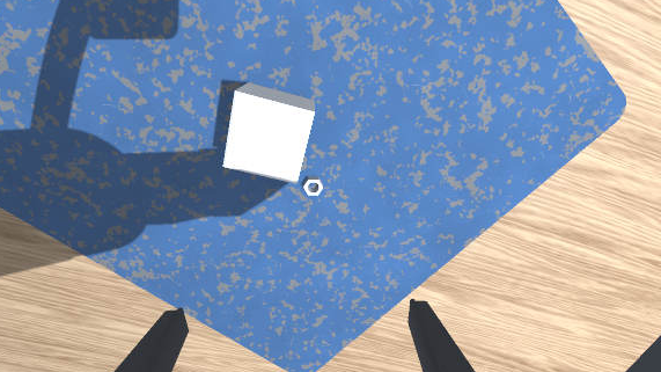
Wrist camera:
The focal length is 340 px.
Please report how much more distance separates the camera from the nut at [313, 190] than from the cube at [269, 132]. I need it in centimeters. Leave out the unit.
6
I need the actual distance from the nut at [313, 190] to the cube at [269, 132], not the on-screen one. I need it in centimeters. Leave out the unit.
7
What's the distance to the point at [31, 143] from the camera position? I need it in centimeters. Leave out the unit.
24
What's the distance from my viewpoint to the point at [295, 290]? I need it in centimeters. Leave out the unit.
30
